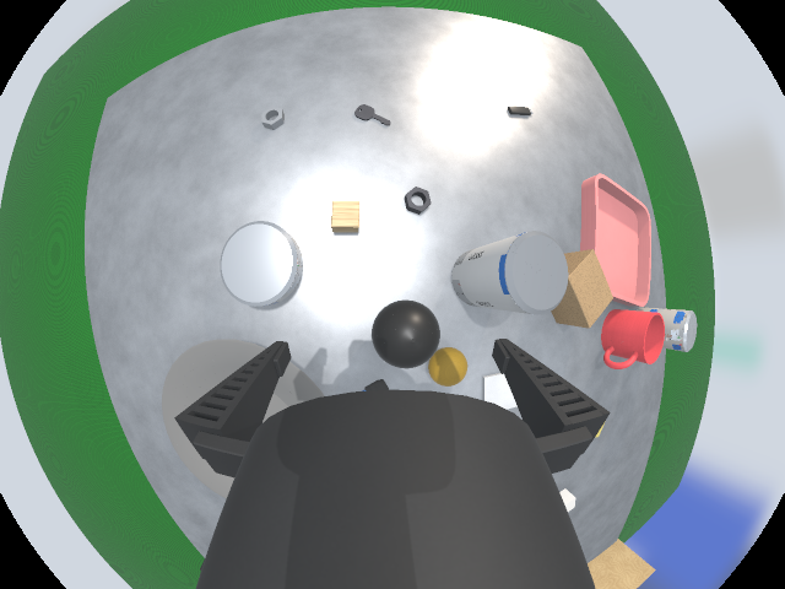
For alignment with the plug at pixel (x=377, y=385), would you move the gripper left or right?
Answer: Relative to the gripper, the plug at pixel (x=377, y=385) is on the left.
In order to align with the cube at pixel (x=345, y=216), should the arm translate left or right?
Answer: With respect to the fingers, the cube at pixel (x=345, y=216) is located on the left.
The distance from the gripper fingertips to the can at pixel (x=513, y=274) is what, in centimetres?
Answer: The can at pixel (x=513, y=274) lies roughly 11.1 cm from the fingertips.
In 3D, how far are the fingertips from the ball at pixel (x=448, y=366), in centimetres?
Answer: The distance from the fingertips to the ball at pixel (x=448, y=366) is 15.2 cm.
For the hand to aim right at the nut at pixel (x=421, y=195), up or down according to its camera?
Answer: As shown by the wrist cam, the gripper reaches the nut at pixel (x=421, y=195) in aim by moving up.
